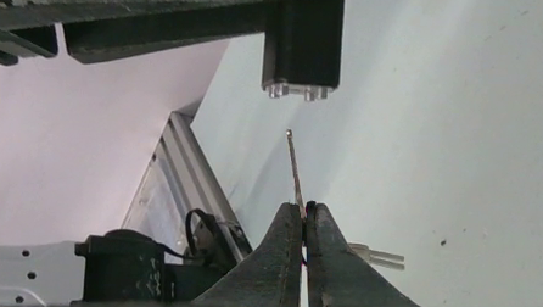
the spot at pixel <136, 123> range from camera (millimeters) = 734
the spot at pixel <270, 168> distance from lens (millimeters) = 505
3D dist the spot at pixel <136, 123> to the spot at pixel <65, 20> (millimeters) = 629
